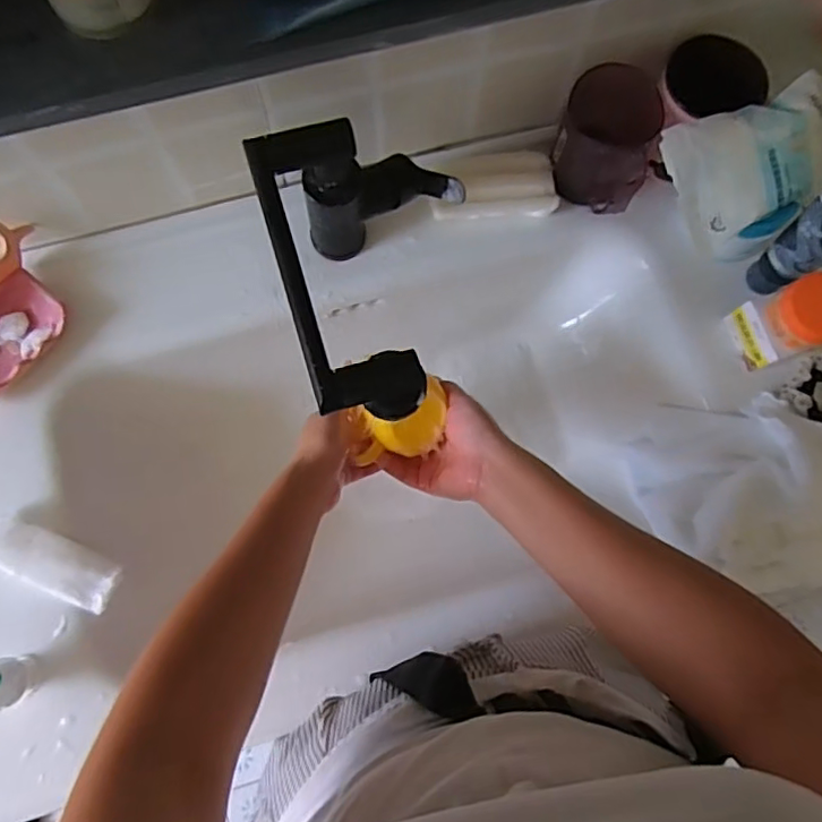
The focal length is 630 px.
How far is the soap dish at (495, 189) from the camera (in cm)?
59.9
